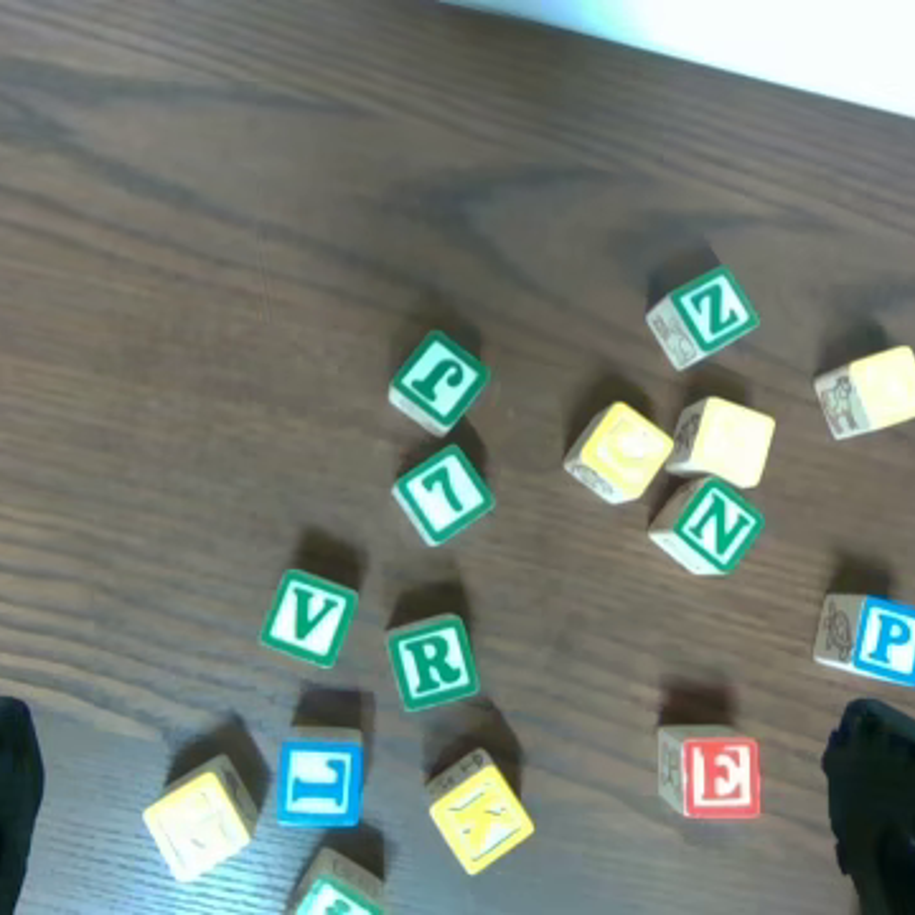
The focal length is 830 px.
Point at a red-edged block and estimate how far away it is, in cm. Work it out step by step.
Position in the image: (710, 786)
Endpoints: (659, 772), (758, 772)
Size in pixels = 758 - 659 = 99 px
Actual size ≈ 3.8 cm
Distance from the camera = focal length * actual size / size in pixels = 830 * 3.8 / 99 = 31.9 cm
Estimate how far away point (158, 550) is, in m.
0.347
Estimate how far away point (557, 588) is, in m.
0.357
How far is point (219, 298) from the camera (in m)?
0.364
